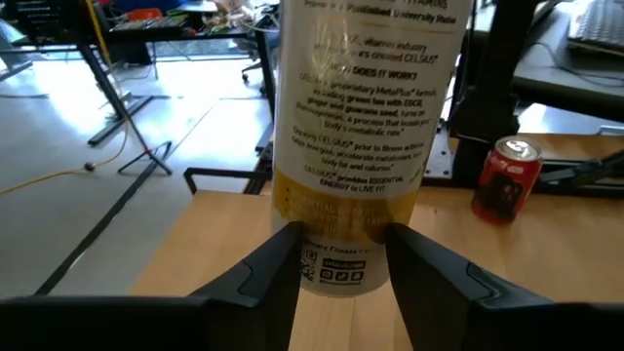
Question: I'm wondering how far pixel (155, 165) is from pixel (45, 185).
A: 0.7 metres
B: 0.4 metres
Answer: A

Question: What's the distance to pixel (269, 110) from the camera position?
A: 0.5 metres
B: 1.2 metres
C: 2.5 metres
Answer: C

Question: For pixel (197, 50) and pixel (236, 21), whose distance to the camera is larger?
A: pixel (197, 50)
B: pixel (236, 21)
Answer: A

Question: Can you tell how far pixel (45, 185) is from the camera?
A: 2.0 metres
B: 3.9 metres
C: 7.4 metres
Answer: A

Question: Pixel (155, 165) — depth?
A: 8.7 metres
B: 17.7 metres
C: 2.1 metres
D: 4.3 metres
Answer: C

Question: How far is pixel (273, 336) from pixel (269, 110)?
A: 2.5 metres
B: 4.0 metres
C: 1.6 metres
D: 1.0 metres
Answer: A

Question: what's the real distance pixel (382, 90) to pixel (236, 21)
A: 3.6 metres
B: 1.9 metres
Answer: B

